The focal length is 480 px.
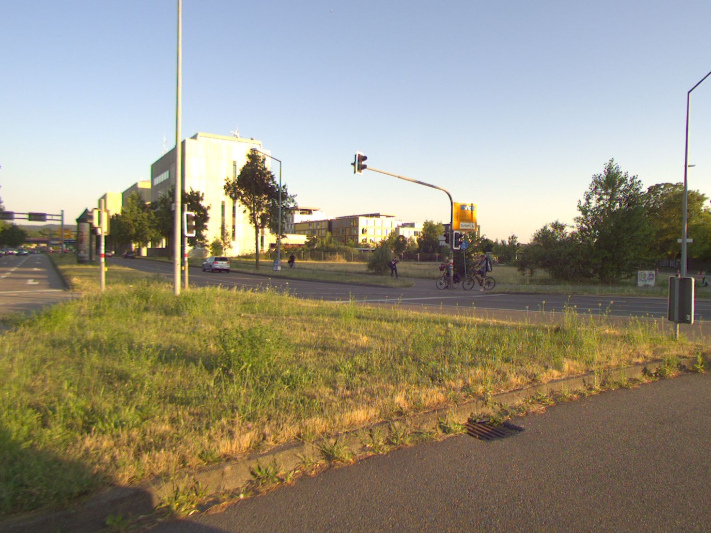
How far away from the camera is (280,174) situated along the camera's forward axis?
42080 millimetres

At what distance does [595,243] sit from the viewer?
30.6 metres

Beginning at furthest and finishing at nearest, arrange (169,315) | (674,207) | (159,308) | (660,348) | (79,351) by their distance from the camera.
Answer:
(674,207) > (159,308) > (169,315) > (660,348) > (79,351)

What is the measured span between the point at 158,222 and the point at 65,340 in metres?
68.3

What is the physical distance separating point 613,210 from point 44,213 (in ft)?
258

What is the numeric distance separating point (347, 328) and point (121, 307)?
5.13m

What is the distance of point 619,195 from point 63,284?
32630 mm

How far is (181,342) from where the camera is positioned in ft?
23.5

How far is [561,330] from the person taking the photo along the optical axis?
8410 millimetres

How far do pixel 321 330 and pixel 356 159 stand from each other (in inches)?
566

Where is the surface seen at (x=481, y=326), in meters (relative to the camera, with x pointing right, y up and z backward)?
(2.35, -1.06, -8.79)

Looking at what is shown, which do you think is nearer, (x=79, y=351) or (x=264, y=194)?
(x=79, y=351)

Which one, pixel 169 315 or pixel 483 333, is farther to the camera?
pixel 169 315

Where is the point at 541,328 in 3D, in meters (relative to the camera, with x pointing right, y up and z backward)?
(3.27, -1.05, -8.21)

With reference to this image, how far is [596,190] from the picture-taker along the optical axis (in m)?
30.3

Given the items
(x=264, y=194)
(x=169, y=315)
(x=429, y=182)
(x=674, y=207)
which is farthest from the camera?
(x=674, y=207)

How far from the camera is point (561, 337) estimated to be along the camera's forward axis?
7.66 m

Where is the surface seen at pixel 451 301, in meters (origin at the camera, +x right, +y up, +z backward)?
(3.50, -1.23, -17.19)

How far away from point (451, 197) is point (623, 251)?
12.1 meters

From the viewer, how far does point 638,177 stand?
1128 inches

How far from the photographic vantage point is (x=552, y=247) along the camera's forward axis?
98.0 feet

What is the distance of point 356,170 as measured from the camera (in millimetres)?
21477
